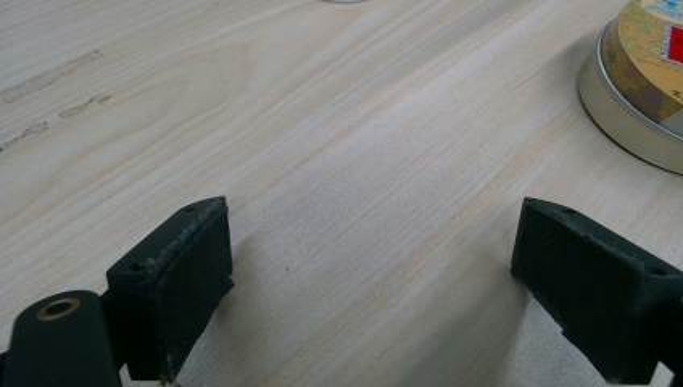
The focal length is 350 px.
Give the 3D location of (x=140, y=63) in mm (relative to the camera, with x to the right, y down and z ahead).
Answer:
(-83, -53, 143)

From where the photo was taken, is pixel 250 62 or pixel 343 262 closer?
pixel 343 262

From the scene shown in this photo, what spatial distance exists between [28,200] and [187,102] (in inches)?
2.39

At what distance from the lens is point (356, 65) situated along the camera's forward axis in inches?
5.59

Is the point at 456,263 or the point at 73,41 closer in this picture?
the point at 456,263

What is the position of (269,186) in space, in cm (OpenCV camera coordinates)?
(-2.4, -0.3, 11.6)

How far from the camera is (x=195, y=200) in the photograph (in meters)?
0.11

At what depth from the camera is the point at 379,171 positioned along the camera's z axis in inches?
4.67

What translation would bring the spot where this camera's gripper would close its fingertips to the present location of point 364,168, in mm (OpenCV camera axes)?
(-2, -16, 6)

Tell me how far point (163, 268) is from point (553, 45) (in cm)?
16.7

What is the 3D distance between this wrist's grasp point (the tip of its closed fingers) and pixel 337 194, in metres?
0.01

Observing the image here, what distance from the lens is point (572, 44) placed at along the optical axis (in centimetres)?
14.8

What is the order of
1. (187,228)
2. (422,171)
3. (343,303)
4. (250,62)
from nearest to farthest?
(187,228), (343,303), (422,171), (250,62)

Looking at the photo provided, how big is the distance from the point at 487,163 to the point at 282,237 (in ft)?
0.24

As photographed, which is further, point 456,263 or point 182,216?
point 456,263

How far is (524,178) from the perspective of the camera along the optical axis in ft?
0.39

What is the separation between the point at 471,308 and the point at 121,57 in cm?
16.3

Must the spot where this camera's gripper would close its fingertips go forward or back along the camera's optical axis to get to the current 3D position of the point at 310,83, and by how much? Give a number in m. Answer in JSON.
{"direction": "forward", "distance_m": 0.024}

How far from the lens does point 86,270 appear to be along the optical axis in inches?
4.05

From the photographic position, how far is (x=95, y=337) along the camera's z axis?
0.05m

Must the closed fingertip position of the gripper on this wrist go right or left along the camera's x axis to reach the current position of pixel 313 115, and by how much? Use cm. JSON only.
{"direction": "left", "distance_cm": 2.0}

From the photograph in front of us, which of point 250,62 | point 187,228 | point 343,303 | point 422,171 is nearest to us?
point 187,228

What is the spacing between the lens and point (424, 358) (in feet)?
0.30

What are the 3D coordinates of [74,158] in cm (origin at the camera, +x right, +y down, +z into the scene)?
(-9.3, -1.2, 12.1)

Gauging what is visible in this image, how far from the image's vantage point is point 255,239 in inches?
4.23

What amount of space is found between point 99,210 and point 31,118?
0.05 m

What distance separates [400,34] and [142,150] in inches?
4.46
